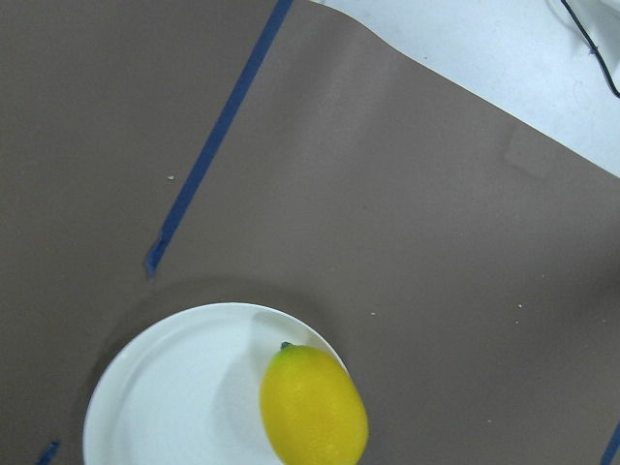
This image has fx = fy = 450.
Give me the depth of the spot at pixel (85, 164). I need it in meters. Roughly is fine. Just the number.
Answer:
0.31
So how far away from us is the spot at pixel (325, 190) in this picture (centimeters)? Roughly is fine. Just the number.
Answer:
33
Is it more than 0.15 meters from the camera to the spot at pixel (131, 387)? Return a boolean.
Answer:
true
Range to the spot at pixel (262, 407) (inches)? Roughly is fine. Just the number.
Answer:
11
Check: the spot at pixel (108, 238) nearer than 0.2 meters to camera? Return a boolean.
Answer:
false
